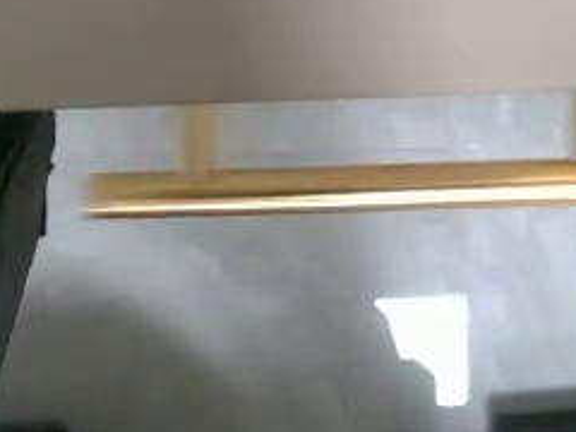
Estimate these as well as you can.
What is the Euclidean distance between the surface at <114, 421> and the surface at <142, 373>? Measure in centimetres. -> Just about 5.0 centimetres.
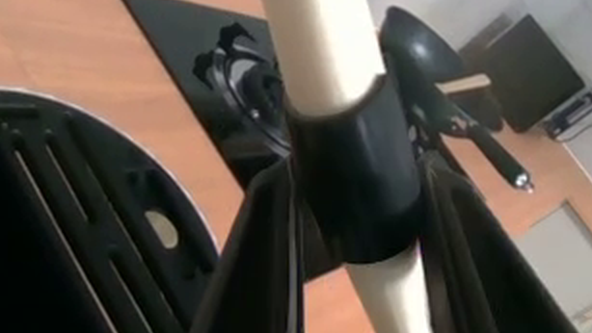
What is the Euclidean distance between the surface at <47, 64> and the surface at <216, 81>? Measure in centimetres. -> Just about 23.7 centimetres.
